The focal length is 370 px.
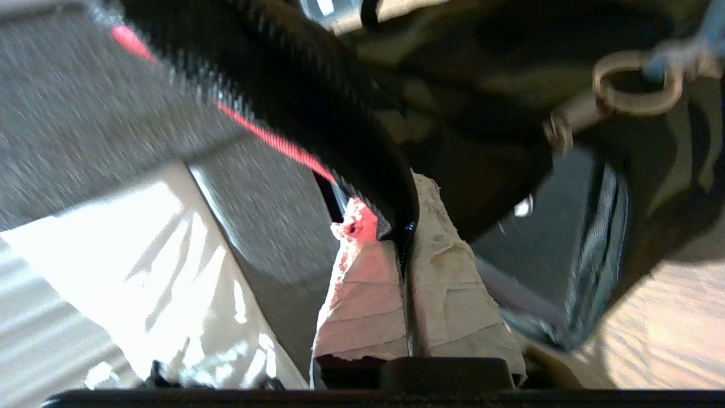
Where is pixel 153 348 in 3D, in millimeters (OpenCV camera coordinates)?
(-393, 265, 679)

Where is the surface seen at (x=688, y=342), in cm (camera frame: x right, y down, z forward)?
(30.1, 12.7, 34.0)

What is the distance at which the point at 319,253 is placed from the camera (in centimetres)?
79.9

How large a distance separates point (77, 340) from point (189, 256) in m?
0.23

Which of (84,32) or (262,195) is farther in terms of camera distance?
(262,195)

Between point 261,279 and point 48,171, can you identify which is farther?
point 261,279

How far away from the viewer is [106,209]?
0.61 meters

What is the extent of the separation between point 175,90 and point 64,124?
6.36 inches

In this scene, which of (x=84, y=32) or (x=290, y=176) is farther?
(x=290, y=176)

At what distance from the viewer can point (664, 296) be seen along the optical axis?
1.111 ft

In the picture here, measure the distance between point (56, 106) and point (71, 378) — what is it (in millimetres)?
469

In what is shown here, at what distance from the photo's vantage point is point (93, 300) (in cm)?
62.6

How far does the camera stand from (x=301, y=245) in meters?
0.78

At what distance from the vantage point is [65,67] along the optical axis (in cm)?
52.5

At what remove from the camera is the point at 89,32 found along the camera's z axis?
1.745 ft

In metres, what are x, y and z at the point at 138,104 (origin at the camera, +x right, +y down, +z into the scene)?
(-0.356, -0.159, 0.573)

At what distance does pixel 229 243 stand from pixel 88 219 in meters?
0.23

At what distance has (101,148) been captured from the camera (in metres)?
0.56

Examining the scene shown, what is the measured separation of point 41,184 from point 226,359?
44.8cm

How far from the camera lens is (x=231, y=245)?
0.71 metres

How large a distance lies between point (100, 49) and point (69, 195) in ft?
0.74
